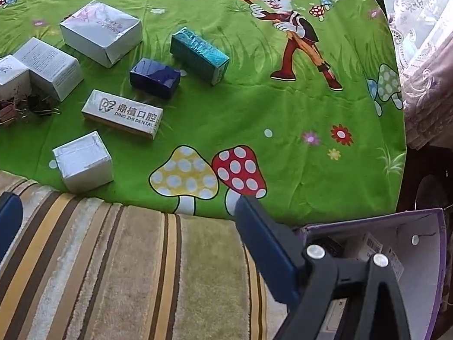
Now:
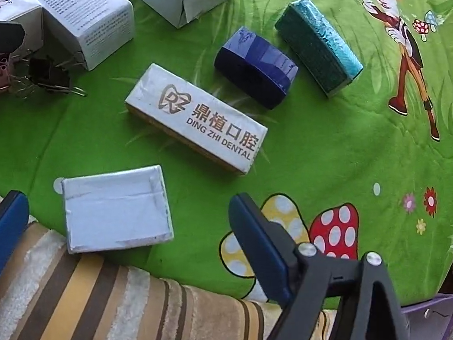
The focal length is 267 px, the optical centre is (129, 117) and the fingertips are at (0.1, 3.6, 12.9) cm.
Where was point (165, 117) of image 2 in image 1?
[103, 114]
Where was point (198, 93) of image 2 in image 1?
[120, 99]
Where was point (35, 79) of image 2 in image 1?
[31, 109]
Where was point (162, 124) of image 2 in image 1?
[102, 118]
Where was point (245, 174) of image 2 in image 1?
[153, 135]
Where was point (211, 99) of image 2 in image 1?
[127, 101]
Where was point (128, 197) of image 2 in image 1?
[85, 147]
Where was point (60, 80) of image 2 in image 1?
[45, 107]
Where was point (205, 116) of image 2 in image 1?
[124, 110]
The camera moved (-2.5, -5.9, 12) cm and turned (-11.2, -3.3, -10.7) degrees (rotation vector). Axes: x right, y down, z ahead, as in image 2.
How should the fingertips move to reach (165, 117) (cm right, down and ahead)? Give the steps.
Match in image 1: (103, 114)
Lens distortion: small
Without the rotation = (103, 114) rotated by (11.2, 3.3, 10.7) degrees = (124, 58)
Parallax in y = 58 − 117 = -59 px
Pixels from centre = 58 − 117 = -59 px
Depth = (focal length × move down − pixels from centre × move ahead) ÷ parallax = (267 × (-5.9) − (-59) × 12) ÷ (-59) = (-1575.3 − (-708)) ÷ (-59) = -867.3 ÷ (-59) = 14.7 cm
Right of the camera = (x − centre x) × depth ÷ focal length = (165 − 129) × 14.7 ÷ 267 = 2.0 cm
Down from the camera = (y − centre y) × depth ÷ focal length = (117 − 117) × 14.7 ÷ 267 = 0.0 cm
Offset = (right, down, depth) − fingertips = (2.0, 0.0, 14.7) − (0.1, 3.6, 12.9) = (1.9, -3.6, 1.8) cm
Between the fingers? no
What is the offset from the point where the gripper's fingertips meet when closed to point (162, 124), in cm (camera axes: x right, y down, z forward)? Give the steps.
Match in image 1: (102, 118)
Lens distortion: small
Without the rotation = (102, 118) rotated by (11.2, 3.3, 10.7) degrees = (122, 62)
Parallax in y = 62 − 124 = -62 px
Pixels from centre = 62 − 117 = -55 px
Depth = (focal length × move down − pixels from centre × move ahead) ÷ parallax = (267 × (-5.9) − (-55) × 12) ÷ (-62) = (-1575.3 − (-660)) ÷ (-62) = -915.3 ÷ (-62) = 14.8 cm
Right of the camera = (x − centre x) × depth ÷ focal length = (162 − 129) × 14.8 ÷ 267 = 1.8 cm
Down from the camera = (y − centre y) × depth ÷ focal length = (124 − 117) × 14.8 ÷ 267 = 0.4 cm
Offset = (right, down, depth) − fingertips = (1.8, 0.4, 14.8) − (0.1, 3.6, 12.9) = (1.7, -3.2, 1.9) cm
Between the fingers? no
